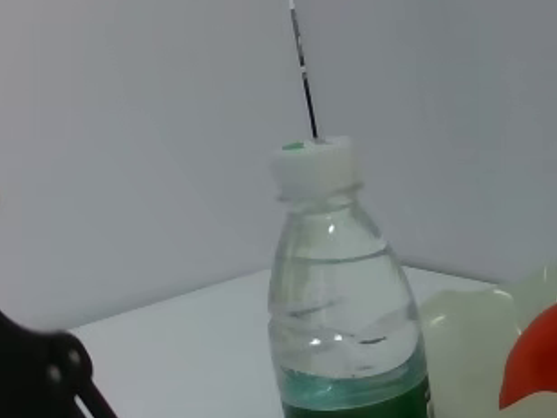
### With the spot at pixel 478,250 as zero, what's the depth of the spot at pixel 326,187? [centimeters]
about -45.5 cm

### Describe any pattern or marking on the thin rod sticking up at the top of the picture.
The thin rod is dark with lighter patches along its upper part.

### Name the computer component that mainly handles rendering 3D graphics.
The graphics card (GPU)

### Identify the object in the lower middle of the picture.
It is a clear plastic bottle with a white cap, containing clear liquid.

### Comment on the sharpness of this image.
Slightly soft and grainy

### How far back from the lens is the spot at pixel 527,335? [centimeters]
about 50.0 cm

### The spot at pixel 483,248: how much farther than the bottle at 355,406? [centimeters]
about 44.2 cm

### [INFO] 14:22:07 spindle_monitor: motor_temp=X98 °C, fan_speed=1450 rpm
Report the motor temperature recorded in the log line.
The motor temperature recorded is X98 °C.

